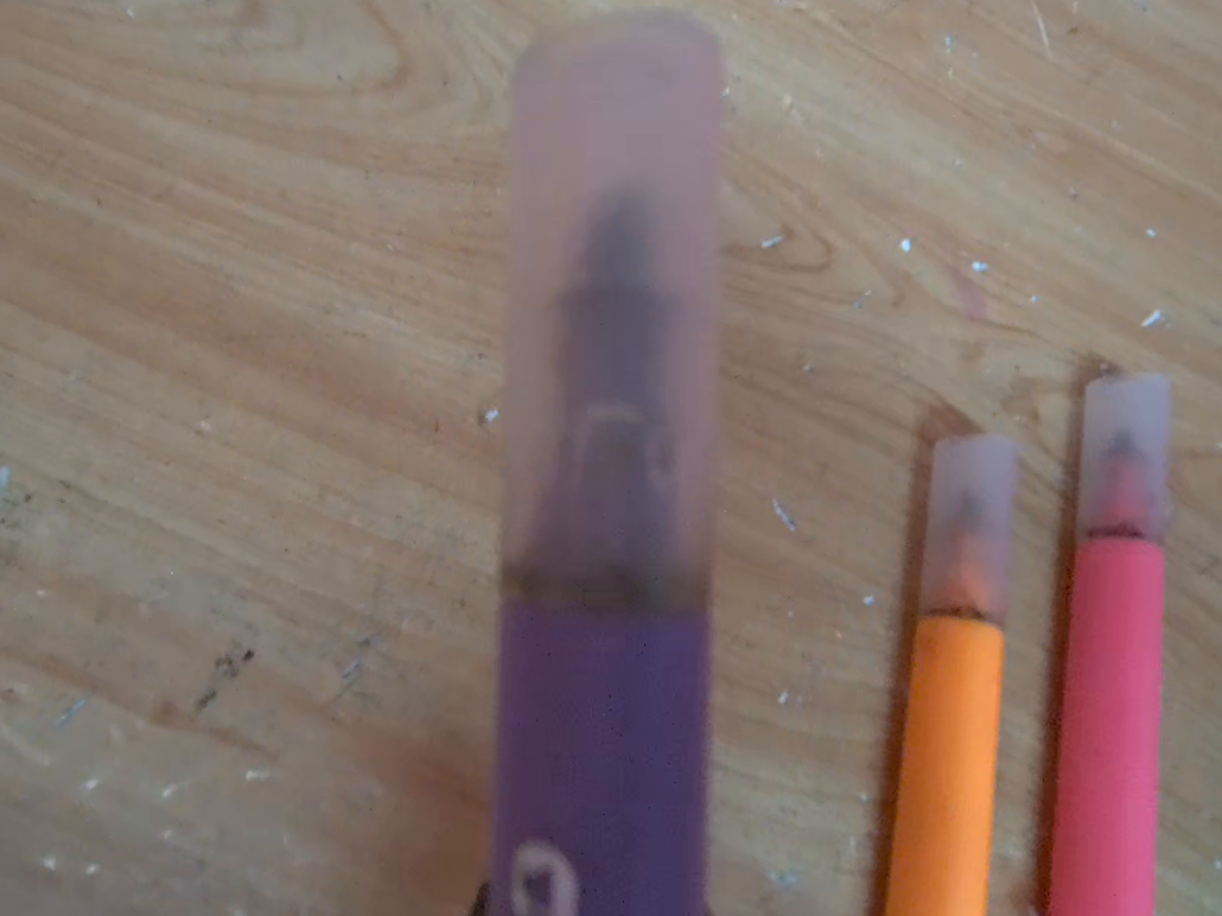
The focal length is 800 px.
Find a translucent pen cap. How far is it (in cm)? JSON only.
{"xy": [1131, 404], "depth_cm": 17.0}
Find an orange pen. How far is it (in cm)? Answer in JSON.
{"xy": [941, 833], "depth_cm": 13.6}
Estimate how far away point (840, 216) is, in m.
0.183
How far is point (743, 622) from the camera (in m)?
0.152
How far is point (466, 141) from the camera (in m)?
0.171
